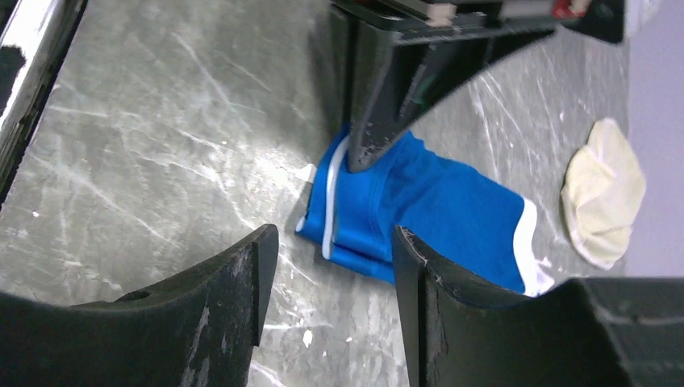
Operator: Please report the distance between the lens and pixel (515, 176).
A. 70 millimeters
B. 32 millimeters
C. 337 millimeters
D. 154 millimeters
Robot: C
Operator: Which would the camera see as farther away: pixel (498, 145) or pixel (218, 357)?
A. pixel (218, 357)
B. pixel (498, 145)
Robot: B
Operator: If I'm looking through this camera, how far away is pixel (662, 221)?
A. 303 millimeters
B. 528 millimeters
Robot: B
